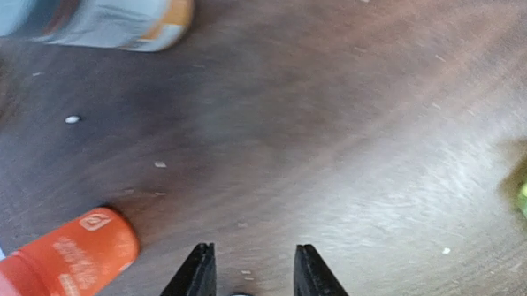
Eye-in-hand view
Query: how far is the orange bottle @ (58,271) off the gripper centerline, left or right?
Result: I'd say 11.6 cm left.
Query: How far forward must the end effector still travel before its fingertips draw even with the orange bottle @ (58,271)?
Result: 1.5 cm from the fingertips.
